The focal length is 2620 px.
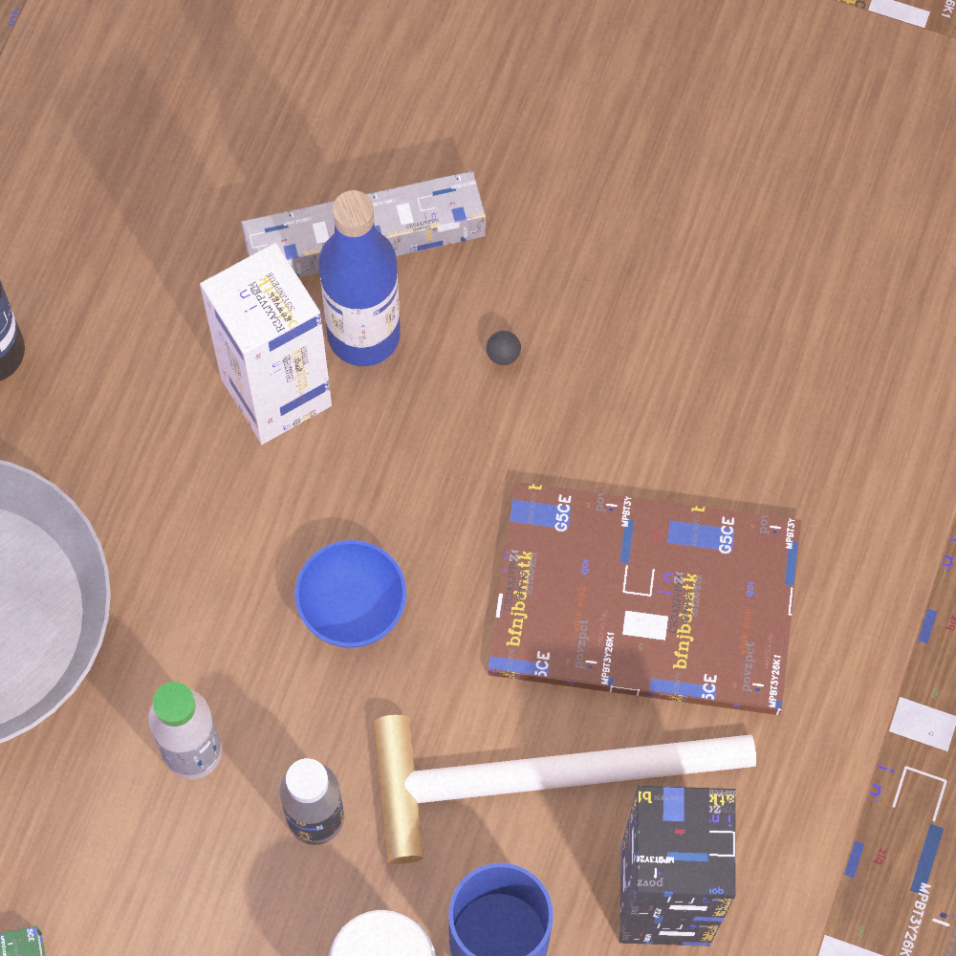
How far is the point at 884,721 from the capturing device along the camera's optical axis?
80.22 inches

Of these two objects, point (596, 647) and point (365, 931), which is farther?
point (596, 647)

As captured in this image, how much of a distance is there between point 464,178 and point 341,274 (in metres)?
0.206

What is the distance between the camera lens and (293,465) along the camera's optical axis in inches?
82.96

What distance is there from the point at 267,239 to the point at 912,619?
0.602 meters

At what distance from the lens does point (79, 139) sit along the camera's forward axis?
7.238ft

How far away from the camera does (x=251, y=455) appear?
2.110m

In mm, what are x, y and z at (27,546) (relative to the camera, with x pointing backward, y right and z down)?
(-2078, -358, 54)

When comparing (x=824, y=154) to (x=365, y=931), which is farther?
(x=824, y=154)

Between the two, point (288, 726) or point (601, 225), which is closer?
point (288, 726)

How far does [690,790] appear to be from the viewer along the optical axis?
1814 millimetres

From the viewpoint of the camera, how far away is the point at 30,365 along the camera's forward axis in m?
2.135

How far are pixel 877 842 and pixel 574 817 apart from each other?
35.43 inches

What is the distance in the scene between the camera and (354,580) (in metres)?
2.070

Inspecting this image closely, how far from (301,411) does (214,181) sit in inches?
9.12

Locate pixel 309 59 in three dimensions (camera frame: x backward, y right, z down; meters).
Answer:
(-2.234, -0.144, -0.357)

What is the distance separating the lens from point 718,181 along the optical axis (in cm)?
219.7
